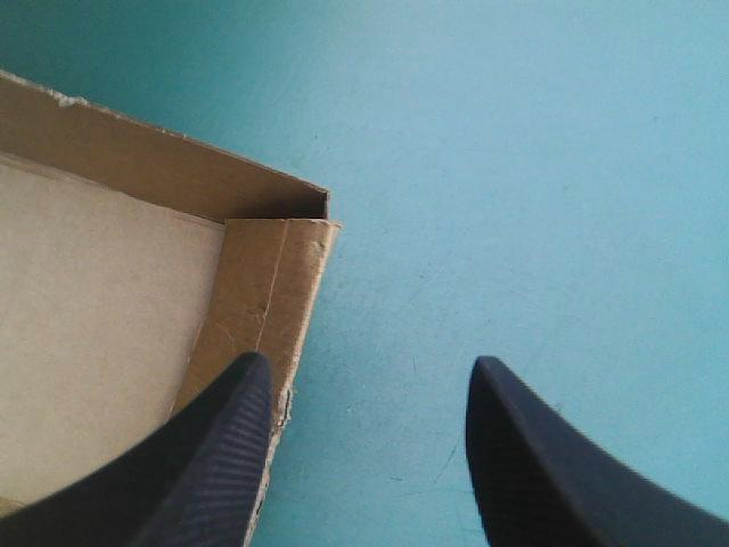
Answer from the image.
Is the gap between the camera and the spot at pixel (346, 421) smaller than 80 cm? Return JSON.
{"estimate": true}
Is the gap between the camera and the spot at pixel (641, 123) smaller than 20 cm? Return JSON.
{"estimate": false}
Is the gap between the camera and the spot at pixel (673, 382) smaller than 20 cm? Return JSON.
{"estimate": false}
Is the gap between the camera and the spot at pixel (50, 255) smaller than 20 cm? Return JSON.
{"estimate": false}
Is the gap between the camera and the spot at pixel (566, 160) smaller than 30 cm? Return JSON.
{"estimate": false}
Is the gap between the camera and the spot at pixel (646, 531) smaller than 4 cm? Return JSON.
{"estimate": false}
